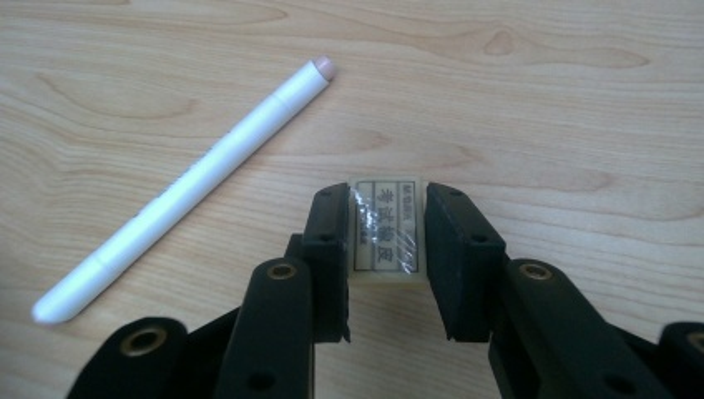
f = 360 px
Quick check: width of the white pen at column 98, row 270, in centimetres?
approx. 1.2cm
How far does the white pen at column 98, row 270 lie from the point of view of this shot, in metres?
approx. 0.132m
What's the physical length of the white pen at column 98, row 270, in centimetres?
approx. 14.6cm
